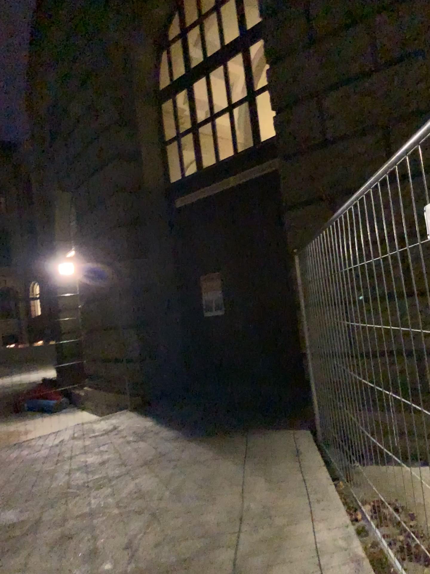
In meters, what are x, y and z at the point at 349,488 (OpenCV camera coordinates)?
(0.82, 1.26, 2.90)

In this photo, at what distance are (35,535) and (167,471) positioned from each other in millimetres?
1151

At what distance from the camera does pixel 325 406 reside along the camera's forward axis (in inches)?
146

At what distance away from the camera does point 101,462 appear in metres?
4.41

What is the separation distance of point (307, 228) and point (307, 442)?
1.99m

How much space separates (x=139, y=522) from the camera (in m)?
3.07

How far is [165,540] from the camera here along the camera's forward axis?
279cm

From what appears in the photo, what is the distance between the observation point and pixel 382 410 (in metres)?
2.11

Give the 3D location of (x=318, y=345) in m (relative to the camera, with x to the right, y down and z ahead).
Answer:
(0.83, 0.52, 3.82)

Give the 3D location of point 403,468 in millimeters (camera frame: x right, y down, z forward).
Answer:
(780, 774, 1973)

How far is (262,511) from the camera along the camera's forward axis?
3.02m

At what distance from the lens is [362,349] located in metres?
2.33

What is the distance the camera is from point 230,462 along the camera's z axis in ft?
12.9

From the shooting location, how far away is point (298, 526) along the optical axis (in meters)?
2.77
